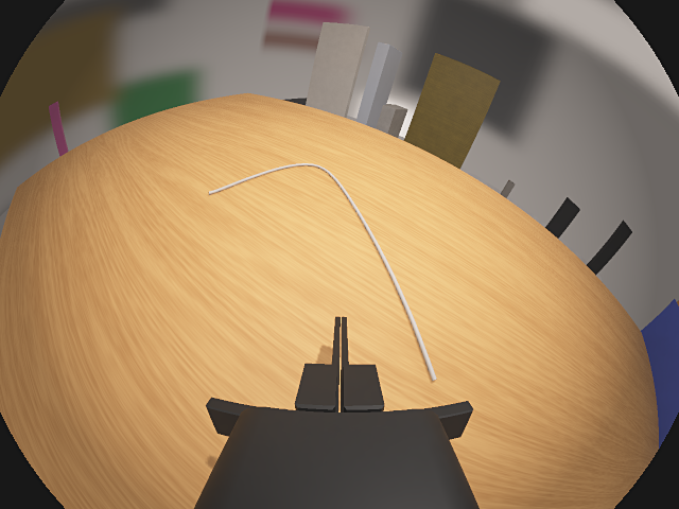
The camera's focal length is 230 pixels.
Say the depth of the point at (x=109, y=207). [mm] Return JSON.
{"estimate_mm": 199}
Estimate the distance between the camera and the point at (x=215, y=274). [mm] Return JSON.
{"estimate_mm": 183}
What depth would a depth sensor at the camera report for the point at (x=305, y=334) in mm? Return JSON.
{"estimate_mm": 166}
